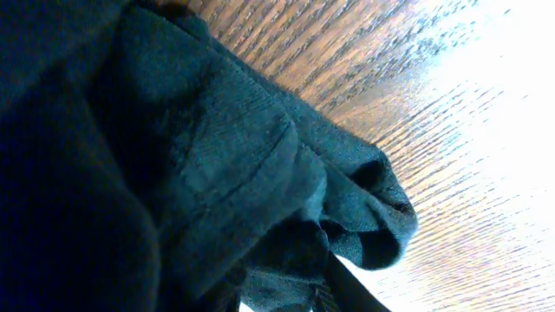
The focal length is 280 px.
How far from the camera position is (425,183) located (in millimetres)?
76

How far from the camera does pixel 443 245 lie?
0.282 ft

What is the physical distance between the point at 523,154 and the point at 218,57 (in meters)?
0.075

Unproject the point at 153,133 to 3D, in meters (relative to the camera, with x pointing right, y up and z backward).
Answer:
(-0.027, 0.005, -0.063)

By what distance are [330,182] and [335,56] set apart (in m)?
0.030

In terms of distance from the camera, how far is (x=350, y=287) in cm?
6.3

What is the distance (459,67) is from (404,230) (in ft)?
0.141

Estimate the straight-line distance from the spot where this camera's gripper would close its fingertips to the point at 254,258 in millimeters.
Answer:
24

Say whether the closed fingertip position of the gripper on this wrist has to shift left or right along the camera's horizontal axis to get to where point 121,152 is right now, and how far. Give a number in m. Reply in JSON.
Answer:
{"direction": "left", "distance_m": 0.035}

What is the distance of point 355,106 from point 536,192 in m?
0.053

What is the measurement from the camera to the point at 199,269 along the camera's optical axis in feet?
0.204

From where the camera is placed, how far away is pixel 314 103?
0.069 metres

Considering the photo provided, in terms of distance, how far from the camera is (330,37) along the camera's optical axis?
2.39 inches

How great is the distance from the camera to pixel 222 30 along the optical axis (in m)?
0.063

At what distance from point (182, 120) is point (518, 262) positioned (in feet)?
0.345

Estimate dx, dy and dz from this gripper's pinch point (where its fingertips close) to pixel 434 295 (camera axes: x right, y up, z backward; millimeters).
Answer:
(57, -15, -4)

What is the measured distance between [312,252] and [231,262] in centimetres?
2.2

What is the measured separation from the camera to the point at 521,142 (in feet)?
0.216

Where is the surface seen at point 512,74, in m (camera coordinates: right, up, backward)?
(0.050, 0.017, -0.059)

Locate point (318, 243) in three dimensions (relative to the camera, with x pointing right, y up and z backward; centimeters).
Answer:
(1.1, -2.3, -7.3)

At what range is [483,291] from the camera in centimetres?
9.4
